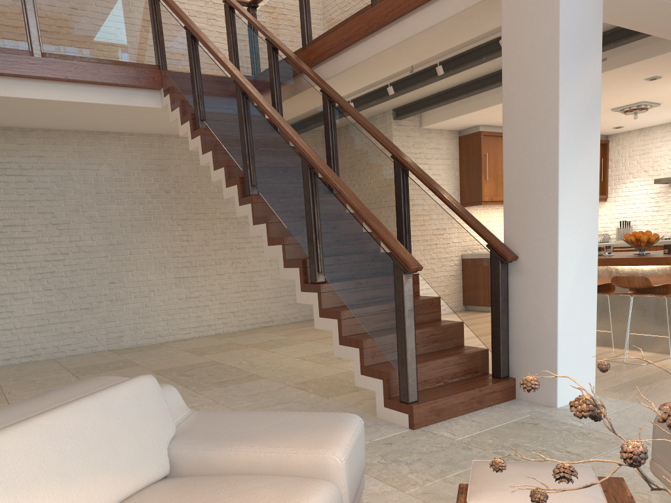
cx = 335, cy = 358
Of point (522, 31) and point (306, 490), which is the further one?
point (522, 31)

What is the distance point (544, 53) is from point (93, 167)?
5.93 m

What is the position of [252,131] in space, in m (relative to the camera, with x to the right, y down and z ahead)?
(-0.71, -1.94, 4.91)

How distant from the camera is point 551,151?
3652 millimetres

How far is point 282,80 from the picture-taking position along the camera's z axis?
19.8 ft

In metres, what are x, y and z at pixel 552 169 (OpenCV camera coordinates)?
(1.39, -1.21, 3.66)

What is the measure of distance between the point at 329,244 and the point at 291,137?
0.89 metres

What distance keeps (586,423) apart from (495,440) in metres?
0.66

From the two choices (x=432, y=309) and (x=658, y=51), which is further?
(x=658, y=51)

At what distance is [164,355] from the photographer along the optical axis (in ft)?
23.3

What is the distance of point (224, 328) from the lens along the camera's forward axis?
8739 mm

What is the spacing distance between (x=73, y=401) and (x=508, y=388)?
3114 millimetres

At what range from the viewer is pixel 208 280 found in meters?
8.51

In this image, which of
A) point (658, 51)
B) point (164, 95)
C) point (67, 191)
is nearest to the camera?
point (658, 51)

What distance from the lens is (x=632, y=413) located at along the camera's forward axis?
371cm

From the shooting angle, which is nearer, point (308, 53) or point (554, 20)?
point (554, 20)

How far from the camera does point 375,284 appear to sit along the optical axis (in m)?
3.84

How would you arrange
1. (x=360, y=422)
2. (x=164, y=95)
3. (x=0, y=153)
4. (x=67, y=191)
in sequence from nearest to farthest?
(x=360, y=422)
(x=164, y=95)
(x=0, y=153)
(x=67, y=191)

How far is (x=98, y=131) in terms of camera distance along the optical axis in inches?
292

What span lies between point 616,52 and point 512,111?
312 cm

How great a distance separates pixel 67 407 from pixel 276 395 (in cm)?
298

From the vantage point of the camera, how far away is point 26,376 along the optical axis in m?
6.36

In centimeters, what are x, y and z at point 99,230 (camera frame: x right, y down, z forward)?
(-313, -170, 758)
